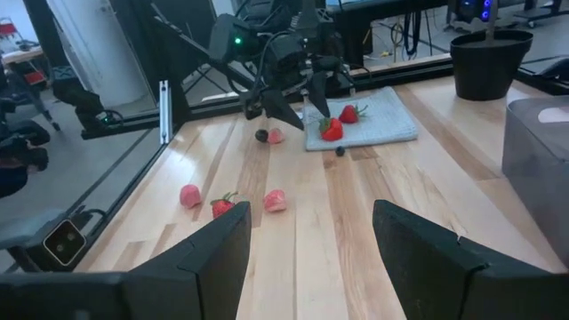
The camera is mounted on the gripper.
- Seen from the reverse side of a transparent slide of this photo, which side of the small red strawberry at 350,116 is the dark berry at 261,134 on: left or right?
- Right.
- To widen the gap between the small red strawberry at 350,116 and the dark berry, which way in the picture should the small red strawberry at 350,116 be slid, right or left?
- Right.
